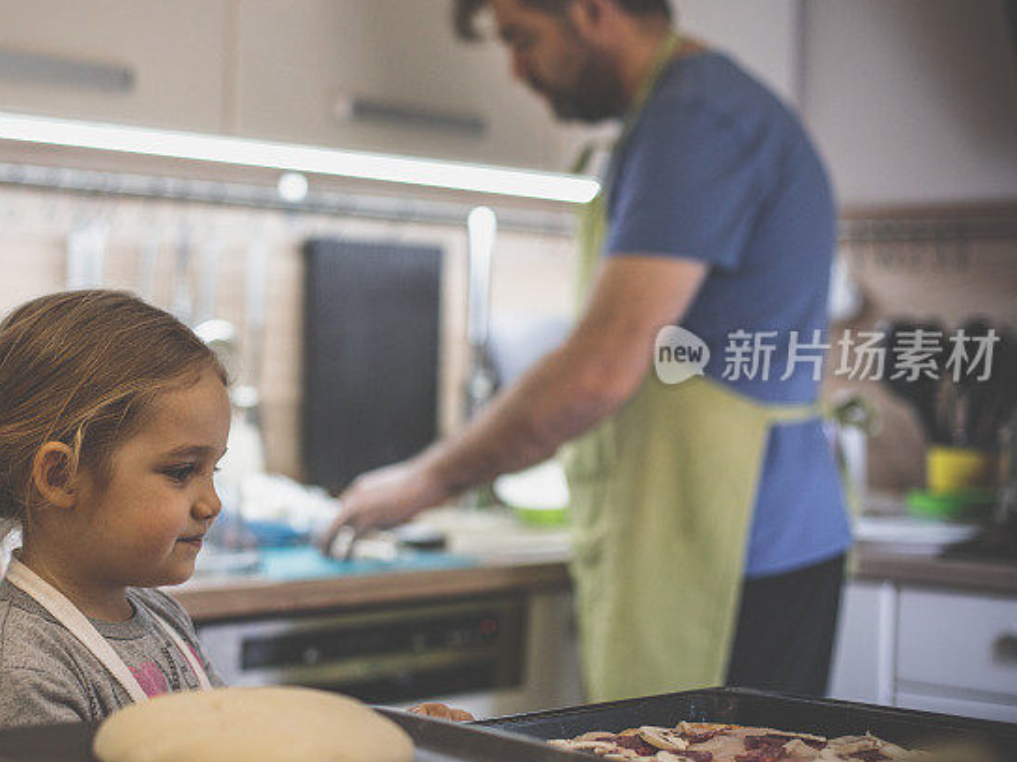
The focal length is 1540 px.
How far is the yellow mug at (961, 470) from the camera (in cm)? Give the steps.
Edge pixels: (925, 468), (990, 468)
Physical size ≈ 11.1 cm
Size in pixels = 990 − 925 = 65 px
Depth = focal length × physical size ÷ size in pixels = 1540 × 11.1 ÷ 65 = 263.0 cm
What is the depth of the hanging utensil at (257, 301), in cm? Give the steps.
Edge pixels: (258, 228), (252, 387)
Physical size ≈ 25.5 cm
Size in pixels = √((258 − 252)² + (387 − 228)²) = 159 px
Depth = focal length × physical size ÷ size in pixels = 1540 × 25.5 ÷ 159 = 247.0 cm
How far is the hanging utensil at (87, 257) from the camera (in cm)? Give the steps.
Edge pixels: (87, 219), (83, 289)
Physical size ≈ 10.2 cm
Size in pixels = √((87 − 83)² + (289 − 219)²) = 70 px
Depth = focal length × physical size ÷ size in pixels = 1540 × 10.2 ÷ 70 = 224.4 cm
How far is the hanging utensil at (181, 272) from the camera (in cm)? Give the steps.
Edge pixels: (188, 220), (181, 321)
Physical size ≈ 15.5 cm
Size in pixels = √((188 − 181)² + (321 − 220)²) = 101 px
Depth = focal length × physical size ÷ size in pixels = 1540 × 15.5 ÷ 101 = 236.3 cm
